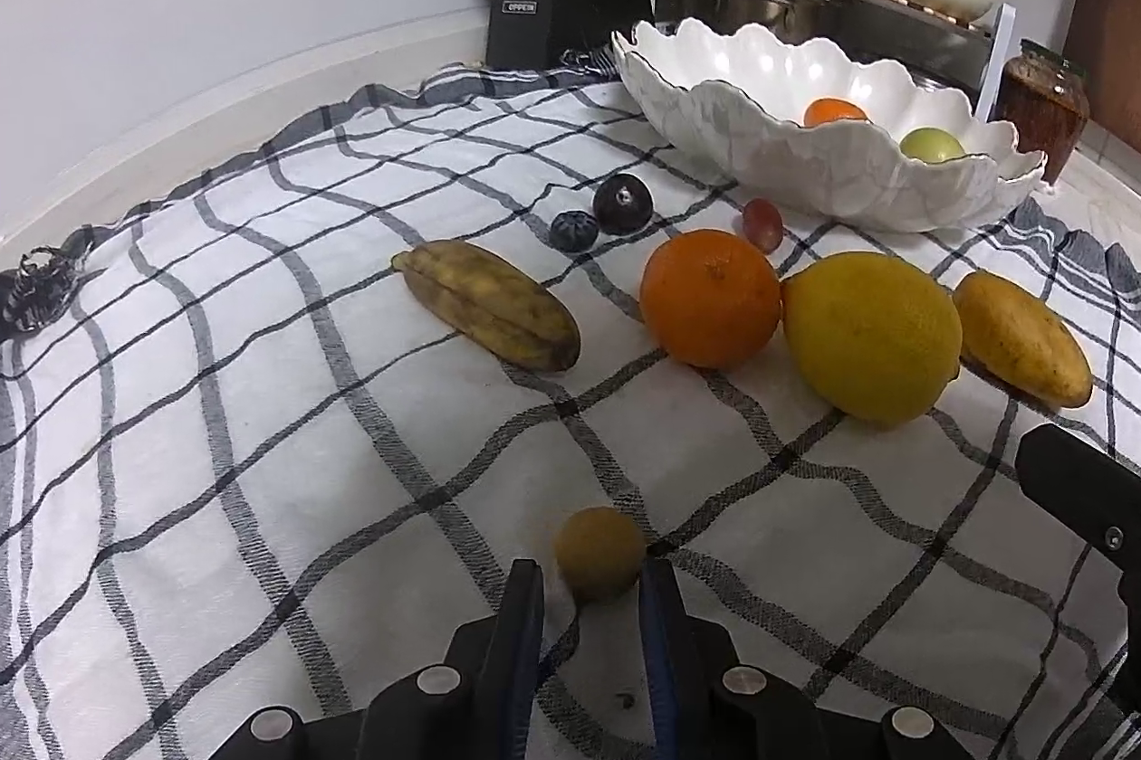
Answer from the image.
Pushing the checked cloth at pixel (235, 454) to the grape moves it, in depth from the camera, farther
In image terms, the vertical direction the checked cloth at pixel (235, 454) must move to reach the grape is up.
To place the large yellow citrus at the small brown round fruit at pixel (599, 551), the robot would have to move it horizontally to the left in the image.
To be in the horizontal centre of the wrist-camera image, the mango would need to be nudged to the left.
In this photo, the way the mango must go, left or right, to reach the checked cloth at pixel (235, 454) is left.
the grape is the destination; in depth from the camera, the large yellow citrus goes farther
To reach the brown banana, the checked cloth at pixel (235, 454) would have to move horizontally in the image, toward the right.
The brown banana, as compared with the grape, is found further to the left in the image.
